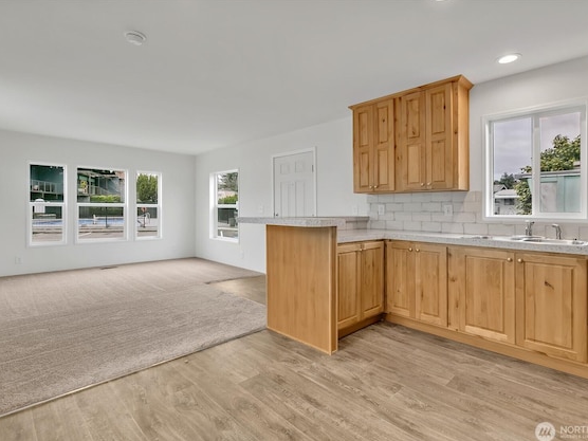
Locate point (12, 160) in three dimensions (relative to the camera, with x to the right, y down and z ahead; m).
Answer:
(-4.96, -1.06, 5.64)

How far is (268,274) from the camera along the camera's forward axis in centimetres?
324

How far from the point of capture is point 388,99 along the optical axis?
373cm

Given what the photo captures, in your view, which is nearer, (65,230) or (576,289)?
(576,289)

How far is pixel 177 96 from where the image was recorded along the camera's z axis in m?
3.89

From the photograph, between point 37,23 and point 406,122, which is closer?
point 37,23

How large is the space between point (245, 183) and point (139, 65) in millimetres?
3522

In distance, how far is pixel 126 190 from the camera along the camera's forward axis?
274 inches

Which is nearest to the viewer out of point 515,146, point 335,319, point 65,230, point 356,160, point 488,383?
point 488,383

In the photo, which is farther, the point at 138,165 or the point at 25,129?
the point at 138,165

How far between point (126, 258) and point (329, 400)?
6286 mm

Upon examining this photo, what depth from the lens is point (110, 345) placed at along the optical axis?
2822mm

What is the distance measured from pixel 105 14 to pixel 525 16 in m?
2.93

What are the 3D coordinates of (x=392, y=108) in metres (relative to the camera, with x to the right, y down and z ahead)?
(1.14, -1.29, 3.69)

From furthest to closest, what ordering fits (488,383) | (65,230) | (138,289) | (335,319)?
1. (65,230)
2. (138,289)
3. (335,319)
4. (488,383)

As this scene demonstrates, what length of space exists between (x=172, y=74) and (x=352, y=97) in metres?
2.03

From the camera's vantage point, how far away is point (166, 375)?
7.63 ft

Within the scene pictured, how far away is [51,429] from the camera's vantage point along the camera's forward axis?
1.76 m

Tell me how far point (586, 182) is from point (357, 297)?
2.19 m

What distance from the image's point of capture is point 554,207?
9.74 ft

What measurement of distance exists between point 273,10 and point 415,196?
2524 millimetres

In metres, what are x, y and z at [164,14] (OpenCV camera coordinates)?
(-0.91, -1.44, 2.25)

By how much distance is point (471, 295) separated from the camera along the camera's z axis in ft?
9.18
